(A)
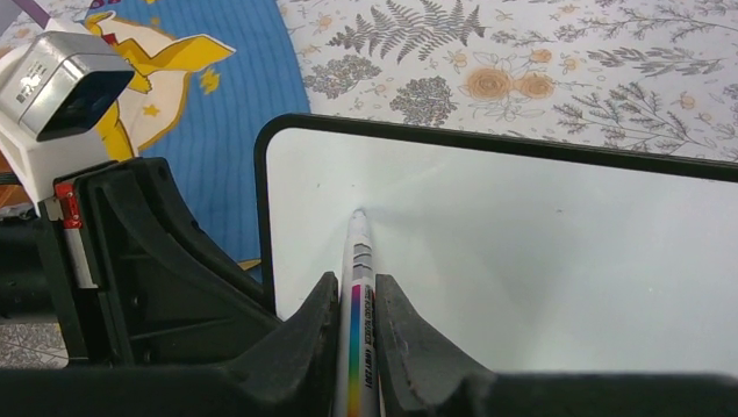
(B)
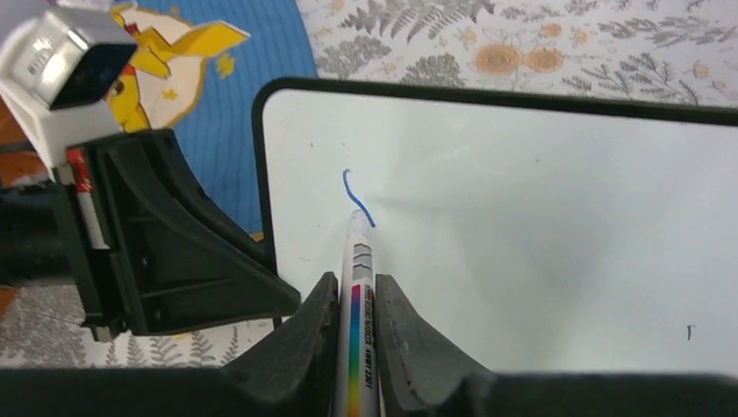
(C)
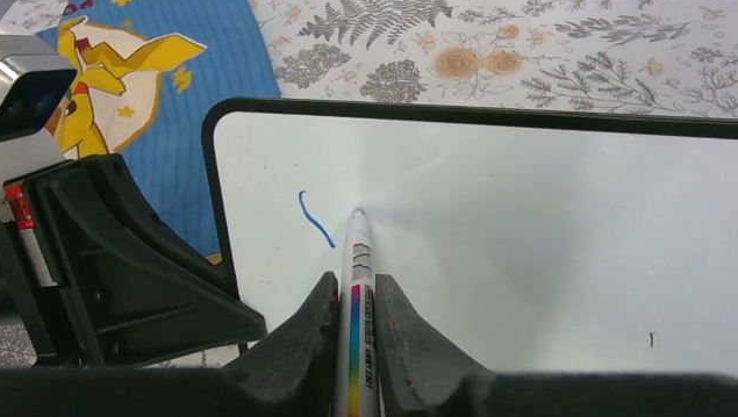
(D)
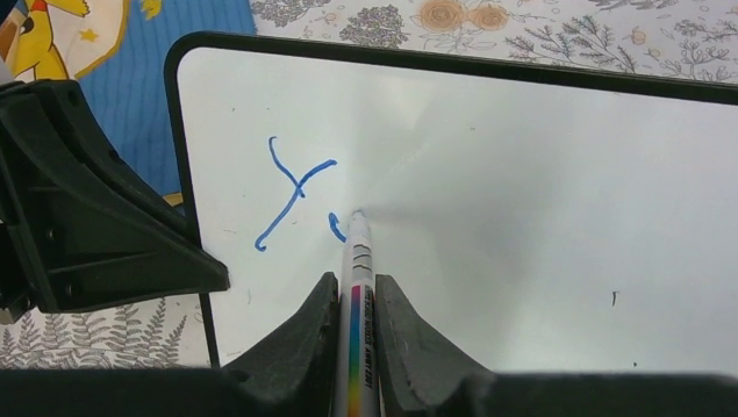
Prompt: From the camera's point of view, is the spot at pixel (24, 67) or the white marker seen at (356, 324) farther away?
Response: the spot at pixel (24, 67)

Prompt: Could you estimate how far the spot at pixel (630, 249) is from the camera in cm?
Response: 18.0cm

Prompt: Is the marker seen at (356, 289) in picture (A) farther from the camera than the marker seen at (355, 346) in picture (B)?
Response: yes

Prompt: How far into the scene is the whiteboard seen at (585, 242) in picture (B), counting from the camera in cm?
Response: 19.1cm

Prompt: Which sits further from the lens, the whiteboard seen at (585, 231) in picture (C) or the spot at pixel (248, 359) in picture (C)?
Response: the whiteboard seen at (585, 231) in picture (C)

